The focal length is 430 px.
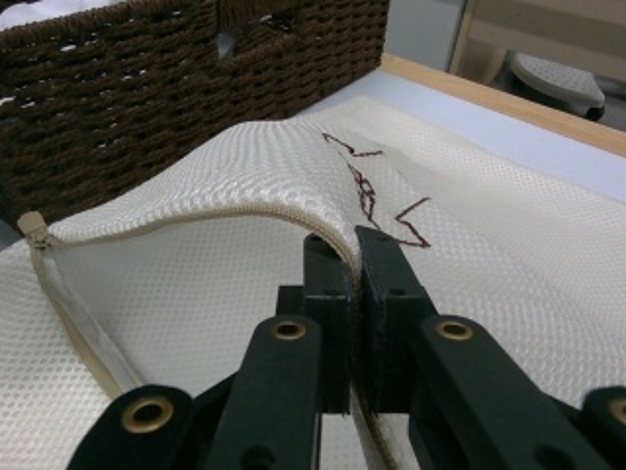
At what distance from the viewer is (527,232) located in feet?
0.90

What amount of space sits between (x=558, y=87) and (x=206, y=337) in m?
1.80

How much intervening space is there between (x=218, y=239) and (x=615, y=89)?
2136mm

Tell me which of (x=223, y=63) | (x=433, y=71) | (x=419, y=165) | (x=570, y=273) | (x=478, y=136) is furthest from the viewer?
(x=433, y=71)

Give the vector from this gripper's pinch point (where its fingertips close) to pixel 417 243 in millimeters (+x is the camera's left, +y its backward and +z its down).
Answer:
(-50, -124, -2)

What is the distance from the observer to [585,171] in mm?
330

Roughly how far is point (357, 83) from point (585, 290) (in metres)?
0.28

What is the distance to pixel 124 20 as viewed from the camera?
0.721ft

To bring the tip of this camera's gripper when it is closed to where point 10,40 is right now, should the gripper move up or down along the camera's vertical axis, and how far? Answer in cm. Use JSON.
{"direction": "up", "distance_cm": 9.2}

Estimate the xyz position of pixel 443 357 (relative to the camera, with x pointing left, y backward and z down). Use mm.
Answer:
(-19, -64, 18)

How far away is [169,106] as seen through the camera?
0.872 feet

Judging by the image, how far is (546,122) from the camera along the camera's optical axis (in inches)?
16.17

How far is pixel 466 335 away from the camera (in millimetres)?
69

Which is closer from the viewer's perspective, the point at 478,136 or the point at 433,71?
the point at 478,136

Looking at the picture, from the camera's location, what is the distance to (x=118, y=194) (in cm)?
26.4

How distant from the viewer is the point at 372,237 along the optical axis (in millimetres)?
105

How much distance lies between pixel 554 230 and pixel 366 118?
0.556 ft

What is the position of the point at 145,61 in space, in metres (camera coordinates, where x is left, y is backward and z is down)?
(0.095, -0.240, -0.098)

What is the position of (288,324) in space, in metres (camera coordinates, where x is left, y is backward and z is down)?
(0.004, -0.073, 0.015)

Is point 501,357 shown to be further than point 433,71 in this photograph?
No

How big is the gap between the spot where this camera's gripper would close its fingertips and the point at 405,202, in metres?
0.16

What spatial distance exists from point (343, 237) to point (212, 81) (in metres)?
0.23

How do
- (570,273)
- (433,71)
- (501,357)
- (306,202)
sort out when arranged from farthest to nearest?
(433,71) > (570,273) > (306,202) > (501,357)

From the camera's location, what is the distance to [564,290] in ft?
0.78

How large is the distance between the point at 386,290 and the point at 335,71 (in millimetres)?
350

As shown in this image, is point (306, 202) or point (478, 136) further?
point (478, 136)

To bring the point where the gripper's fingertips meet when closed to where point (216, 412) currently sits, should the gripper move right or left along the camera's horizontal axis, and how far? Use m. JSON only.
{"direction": "left", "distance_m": 0.023}
